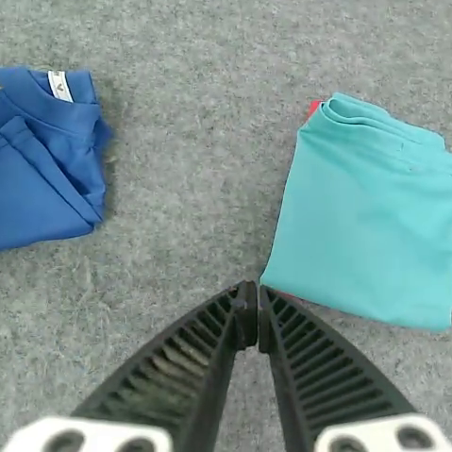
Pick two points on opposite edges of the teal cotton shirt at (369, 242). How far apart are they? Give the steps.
Actual size ≈ 15.3 cm
Endpoints: (352, 313), (401, 122)
Size in the image = √((401 - 352)² + (313 - 122)²) = 197 px
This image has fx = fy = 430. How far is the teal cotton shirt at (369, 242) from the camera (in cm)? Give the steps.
Distance = focal length · actual size / size in the image = 430 · 15.3 / 197 = 33.4 cm
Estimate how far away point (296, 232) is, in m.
0.310
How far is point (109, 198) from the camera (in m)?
0.312
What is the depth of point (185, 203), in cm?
32.5
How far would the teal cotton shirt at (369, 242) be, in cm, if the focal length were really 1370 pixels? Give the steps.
Distance = focal length · actual size / size in the image = 1370 · 15.3 / 197 = 106.4 cm
